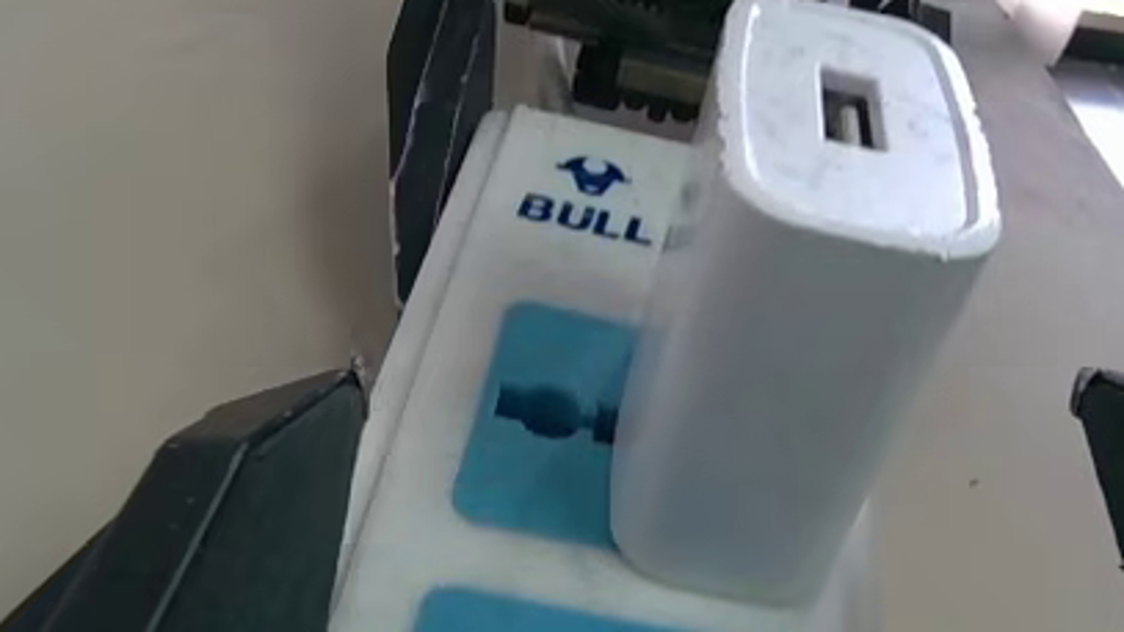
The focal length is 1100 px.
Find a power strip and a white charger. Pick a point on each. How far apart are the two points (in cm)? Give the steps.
Power strip: pixel (564, 200), depth ≈ 15.0 cm
White charger: pixel (832, 233), depth ≈ 8.5 cm
Offset in the image plane ≈ 2.6 cm
Depth offset = 15.0 − 8.5 = 6.5 cm
Total distance = √(offset in the image plane² + depth offset²) = √(2.6² + 6.5²) = 7.0 cm
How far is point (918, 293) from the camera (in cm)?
8.8
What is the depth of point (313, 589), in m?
0.09
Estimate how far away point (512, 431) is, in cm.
11.9
